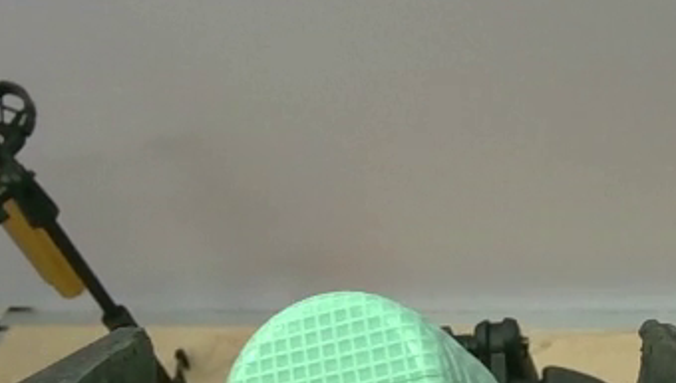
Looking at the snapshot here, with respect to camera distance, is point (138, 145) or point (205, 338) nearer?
point (138, 145)

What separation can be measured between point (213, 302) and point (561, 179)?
38.2 cm

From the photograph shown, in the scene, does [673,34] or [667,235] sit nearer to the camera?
[673,34]

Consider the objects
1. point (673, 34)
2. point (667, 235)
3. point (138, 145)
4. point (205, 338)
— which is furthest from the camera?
point (205, 338)

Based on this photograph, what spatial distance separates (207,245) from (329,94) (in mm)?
226

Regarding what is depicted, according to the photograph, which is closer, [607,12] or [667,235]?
[607,12]

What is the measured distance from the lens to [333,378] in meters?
0.12

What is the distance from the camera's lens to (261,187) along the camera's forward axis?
0.72 m

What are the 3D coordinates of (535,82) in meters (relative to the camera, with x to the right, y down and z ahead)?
(0.132, -0.072, 0.572)

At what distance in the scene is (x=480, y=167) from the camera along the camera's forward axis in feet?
2.08

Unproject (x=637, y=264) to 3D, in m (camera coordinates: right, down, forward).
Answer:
(0.230, 0.057, 0.647)

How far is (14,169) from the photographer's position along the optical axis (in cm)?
54.2

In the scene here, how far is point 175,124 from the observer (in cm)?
70.4

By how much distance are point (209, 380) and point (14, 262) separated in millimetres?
285

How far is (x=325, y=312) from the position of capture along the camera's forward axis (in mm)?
129

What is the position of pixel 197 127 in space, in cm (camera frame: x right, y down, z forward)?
(-11.0, -4.9, 69.9)

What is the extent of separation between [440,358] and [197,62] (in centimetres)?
55.8

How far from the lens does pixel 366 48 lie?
59.8 centimetres

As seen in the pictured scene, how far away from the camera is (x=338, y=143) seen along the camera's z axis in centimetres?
66.3

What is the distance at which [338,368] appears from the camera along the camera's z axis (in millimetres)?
124

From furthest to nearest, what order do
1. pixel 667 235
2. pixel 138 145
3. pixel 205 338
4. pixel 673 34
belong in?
pixel 205 338 > pixel 138 145 > pixel 667 235 > pixel 673 34

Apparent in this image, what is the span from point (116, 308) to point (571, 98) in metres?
0.34

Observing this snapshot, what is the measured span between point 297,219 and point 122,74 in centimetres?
18.1
